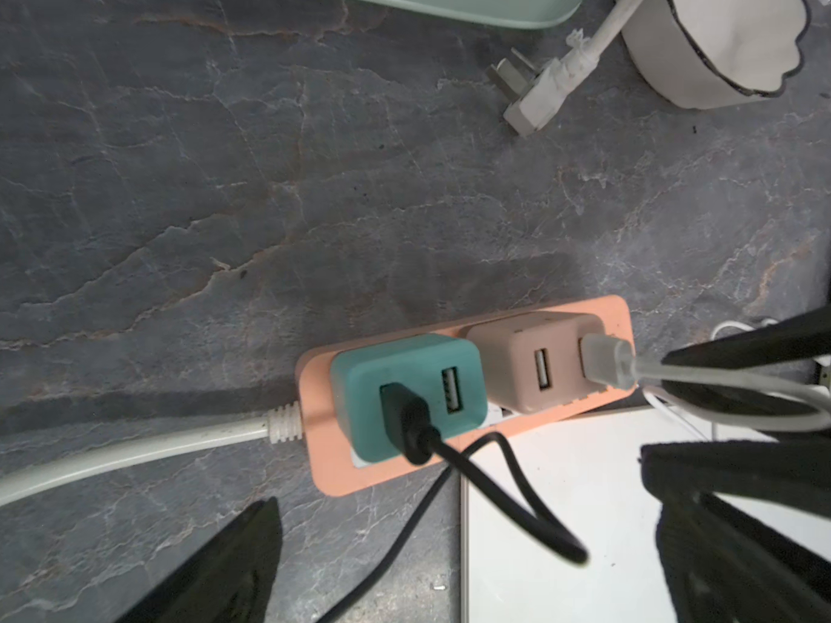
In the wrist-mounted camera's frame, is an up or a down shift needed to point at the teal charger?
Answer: Up.
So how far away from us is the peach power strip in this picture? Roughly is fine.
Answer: Roughly 6 inches.
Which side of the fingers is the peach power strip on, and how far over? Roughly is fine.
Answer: Estimate: 2 inches left.
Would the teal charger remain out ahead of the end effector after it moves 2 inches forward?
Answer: no
